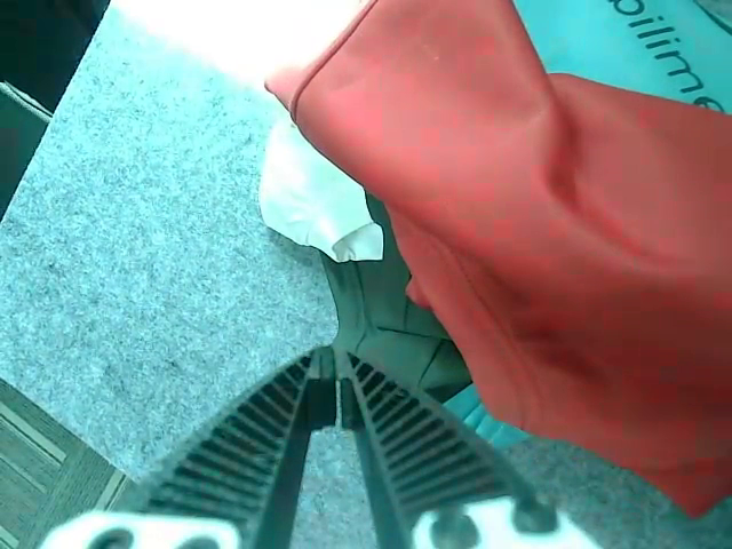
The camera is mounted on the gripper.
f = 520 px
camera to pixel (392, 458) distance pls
approx. 9.2 centimetres
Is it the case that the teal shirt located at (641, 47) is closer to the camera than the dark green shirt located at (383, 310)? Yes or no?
yes
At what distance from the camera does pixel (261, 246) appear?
approx. 29.0 centimetres
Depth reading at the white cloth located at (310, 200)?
approx. 24.9 centimetres
